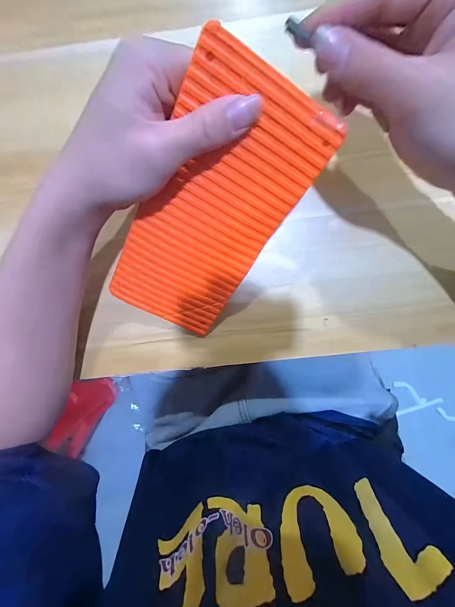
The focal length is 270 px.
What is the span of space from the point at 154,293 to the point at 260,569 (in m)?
0.227

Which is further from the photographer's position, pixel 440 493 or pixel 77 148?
pixel 440 493

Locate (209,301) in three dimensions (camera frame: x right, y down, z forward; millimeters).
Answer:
(-17, -2, 244)

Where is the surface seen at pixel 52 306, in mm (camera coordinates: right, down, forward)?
(-141, 2, 216)

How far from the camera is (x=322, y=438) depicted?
308mm

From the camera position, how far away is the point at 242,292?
0.265 m

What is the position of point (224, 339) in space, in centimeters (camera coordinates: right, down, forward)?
(-0.3, 3.6, 26.8)

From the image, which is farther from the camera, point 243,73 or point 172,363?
point 172,363

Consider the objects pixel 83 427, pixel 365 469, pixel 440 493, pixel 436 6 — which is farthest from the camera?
pixel 83 427

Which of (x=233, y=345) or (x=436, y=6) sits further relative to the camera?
(x=233, y=345)

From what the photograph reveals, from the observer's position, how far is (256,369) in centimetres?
39.0

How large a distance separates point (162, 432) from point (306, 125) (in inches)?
14.76

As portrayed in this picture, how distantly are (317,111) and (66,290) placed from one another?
0.713 feet

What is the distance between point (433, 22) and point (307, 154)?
0.253 feet

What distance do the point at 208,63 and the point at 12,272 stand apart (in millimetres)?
183

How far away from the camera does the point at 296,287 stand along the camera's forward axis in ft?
0.866

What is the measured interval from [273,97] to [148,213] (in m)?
0.109

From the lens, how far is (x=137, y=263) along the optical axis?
0.225 meters

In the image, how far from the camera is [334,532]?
19.7 centimetres

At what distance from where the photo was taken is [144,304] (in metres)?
0.245

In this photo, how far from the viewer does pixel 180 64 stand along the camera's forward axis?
152 millimetres

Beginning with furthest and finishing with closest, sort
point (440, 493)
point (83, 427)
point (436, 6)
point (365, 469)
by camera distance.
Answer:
point (83, 427)
point (365, 469)
point (440, 493)
point (436, 6)

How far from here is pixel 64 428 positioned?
819mm
